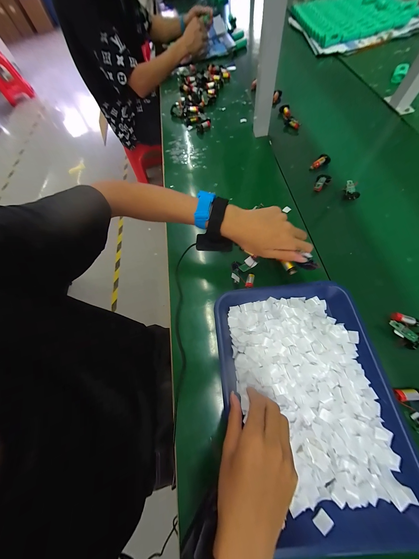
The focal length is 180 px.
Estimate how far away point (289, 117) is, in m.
0.597
